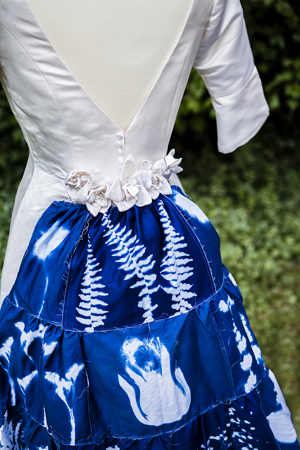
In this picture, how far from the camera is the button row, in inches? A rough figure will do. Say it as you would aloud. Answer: forty-three inches
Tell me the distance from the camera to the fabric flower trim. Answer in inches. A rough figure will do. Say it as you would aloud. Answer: forty-three inches
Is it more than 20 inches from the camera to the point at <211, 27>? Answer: yes
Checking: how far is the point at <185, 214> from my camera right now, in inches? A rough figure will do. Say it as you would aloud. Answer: forty-six inches
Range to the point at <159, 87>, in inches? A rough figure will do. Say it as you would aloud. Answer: forty-three inches
